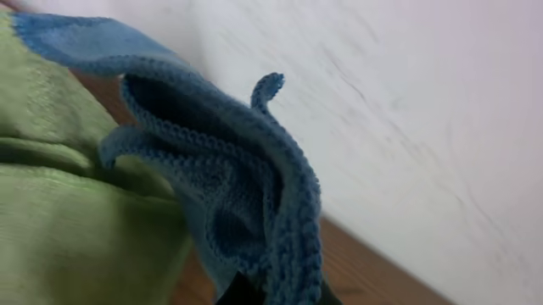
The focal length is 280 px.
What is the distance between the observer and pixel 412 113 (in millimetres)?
280

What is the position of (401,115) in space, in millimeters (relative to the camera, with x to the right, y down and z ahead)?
(133, -39, 284)

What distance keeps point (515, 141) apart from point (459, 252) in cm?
25.0

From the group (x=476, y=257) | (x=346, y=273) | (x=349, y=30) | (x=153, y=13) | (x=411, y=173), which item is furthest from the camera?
(x=476, y=257)

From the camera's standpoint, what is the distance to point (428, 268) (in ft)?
1.67

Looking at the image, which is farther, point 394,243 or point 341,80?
point 394,243

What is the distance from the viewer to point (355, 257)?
423 millimetres

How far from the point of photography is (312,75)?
271mm

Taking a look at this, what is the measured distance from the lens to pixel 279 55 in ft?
0.86

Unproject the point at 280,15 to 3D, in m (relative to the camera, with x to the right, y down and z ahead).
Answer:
(0.006, -0.118, 0.235)

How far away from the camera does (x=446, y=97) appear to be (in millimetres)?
262

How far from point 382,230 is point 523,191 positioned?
18.8 centimetres

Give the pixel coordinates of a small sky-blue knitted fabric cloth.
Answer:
[255,195]

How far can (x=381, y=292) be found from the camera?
435mm

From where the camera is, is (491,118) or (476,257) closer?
(491,118)

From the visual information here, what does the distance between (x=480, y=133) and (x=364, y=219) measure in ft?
0.69

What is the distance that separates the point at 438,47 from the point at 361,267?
1.083ft

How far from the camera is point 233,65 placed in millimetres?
279

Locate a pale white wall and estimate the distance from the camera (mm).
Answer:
[424, 128], 290 mm

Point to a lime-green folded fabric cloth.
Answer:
(68, 229)
